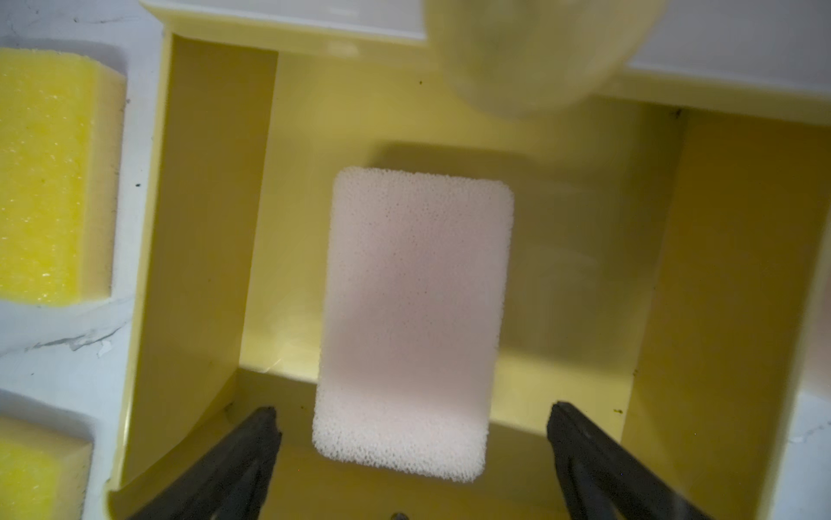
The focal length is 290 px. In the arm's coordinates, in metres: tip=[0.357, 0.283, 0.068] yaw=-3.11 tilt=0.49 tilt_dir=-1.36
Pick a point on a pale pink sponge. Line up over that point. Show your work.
Pale pink sponge: pixel (413, 315)
Going straight down, the gripper lands at: (417, 392)
Gap right in the picture: about -0.002 m
Gap up in the picture: about 0.028 m
Picture right, in the arm's axes = (cos(yaw), sin(yaw)) = (cos(-3.11), sin(-3.11)) = (-1.000, -0.032)
Picture up, in the arm's axes = (-sin(yaw), cos(yaw)) = (0.032, -1.000)
Move = gap right * picture right + gap up * picture up = -0.002 * (-1.000, -0.032) + 0.028 * (0.032, -1.000) = (0.003, -0.028) m
Target = tip + move = (0.357, 0.283) + (0.003, -0.028) = (0.360, 0.255) m
Length of the move = sqrt(0.003^2 + (-0.028)^2) = 0.028 m
Lined up to begin with (within 0.02 m)? 0.028 >= 0.02, so no
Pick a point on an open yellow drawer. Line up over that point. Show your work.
Open yellow drawer: pixel (202, 225)
Going straight down, the gripper lands at: (417, 392)
Gap right in the picture: about -0.082 m
Gap up in the picture: about 0.061 m
Picture right, in the arm's axes = (cos(yaw), sin(yaw)) = (cos(-3.11), sin(-3.11)) = (-1.000, -0.032)
Picture up, in the arm's axes = (-sin(yaw), cos(yaw)) = (0.032, -1.000)
Move = gap right * picture right + gap up * picture up = -0.082 * (-1.000, -0.032) + 0.061 * (0.032, -1.000) = (0.084, -0.058) m
Target = tip + move = (0.357, 0.283) + (0.084, -0.058) = (0.441, 0.225) m
Length of the move = sqrt(0.084^2 + (-0.058)^2) = 0.102 m
Lined up to begin with (within 0.02 m)? 0.102 >= 0.02, so no
